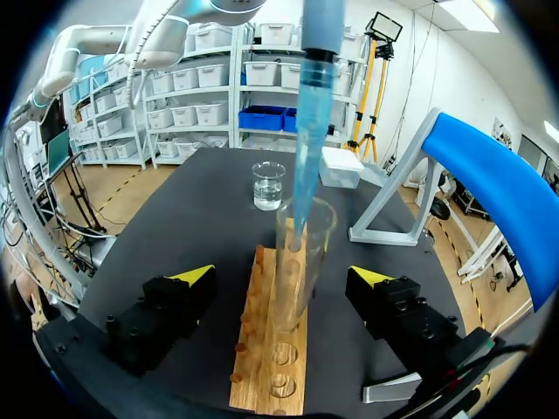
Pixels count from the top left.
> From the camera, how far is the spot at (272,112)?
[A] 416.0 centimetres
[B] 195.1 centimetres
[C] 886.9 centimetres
B
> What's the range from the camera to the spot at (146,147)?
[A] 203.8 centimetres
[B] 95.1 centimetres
A
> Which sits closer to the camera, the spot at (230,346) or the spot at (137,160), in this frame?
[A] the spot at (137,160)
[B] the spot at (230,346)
B
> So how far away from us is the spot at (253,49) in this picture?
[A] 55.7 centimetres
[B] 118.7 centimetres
B
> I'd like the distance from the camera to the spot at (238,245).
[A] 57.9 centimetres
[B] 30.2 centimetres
B
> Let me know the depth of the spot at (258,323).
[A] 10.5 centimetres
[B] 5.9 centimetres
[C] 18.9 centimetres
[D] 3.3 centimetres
C
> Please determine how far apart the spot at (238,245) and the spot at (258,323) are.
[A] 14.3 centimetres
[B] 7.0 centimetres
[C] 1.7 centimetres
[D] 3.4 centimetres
A
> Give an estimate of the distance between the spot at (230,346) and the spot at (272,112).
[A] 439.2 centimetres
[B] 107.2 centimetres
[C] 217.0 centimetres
C
